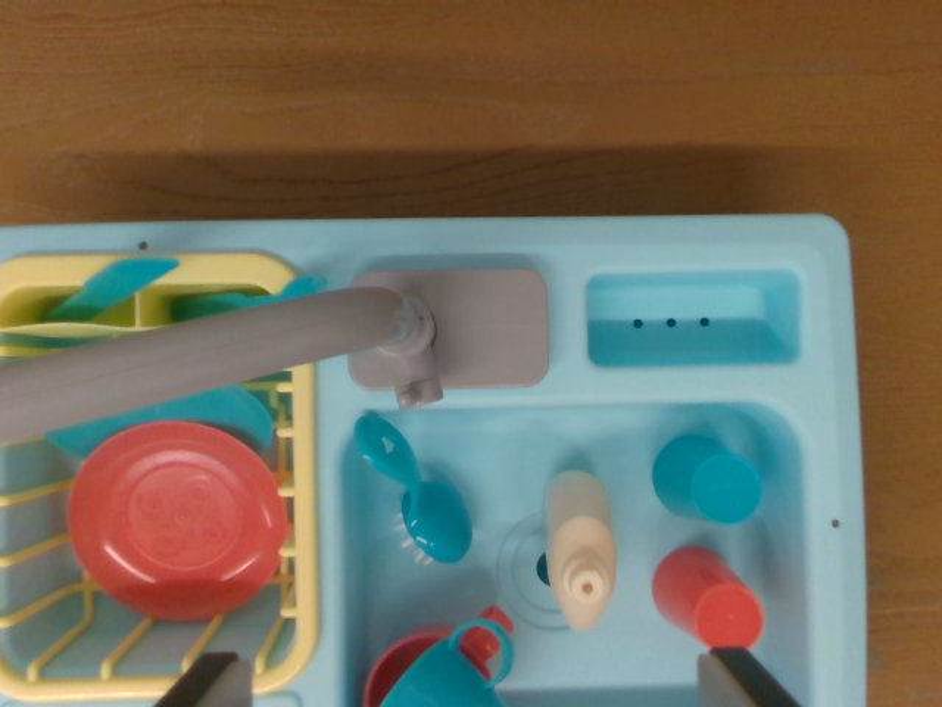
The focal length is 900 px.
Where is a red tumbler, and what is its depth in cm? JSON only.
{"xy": [710, 597], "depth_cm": 39.3}
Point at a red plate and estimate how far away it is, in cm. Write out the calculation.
Position in the image: (175, 519)
Opposite edges: (177, 421), (177, 620)
Size in pixels = 620 − 421 = 199 px
Real size ≈ 9.8 cm
Depth = focal length × real size / size in pixels = 900 × 9.8 / 199 = 44.3 cm
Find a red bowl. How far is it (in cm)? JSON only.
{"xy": [393, 669], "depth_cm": 39.8}
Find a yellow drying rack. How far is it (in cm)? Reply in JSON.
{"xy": [303, 516], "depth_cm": 37.7}
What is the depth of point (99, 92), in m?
0.48
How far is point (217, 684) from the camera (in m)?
0.13
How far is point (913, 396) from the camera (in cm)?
49.3
